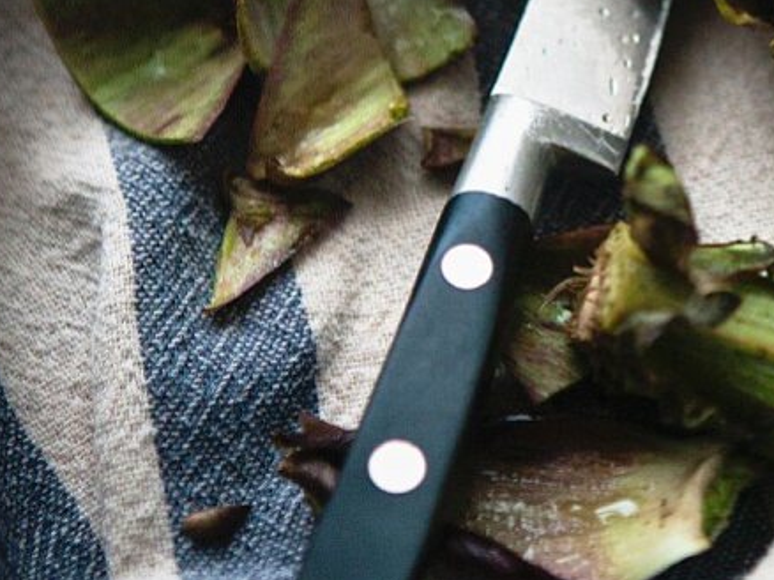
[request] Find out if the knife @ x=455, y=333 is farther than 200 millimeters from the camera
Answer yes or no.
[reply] Yes.
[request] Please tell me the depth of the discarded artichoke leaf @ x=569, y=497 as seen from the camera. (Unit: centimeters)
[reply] Approx. 35.8 centimeters.
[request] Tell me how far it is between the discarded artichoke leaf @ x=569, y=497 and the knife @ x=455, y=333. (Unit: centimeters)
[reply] Approx. 2.8 centimeters.
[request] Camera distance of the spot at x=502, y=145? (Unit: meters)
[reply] Approx. 0.370 meters.
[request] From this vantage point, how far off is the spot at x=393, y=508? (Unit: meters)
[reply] Approx. 0.339 meters.
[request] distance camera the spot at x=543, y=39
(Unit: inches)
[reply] Approx. 15.0 inches.
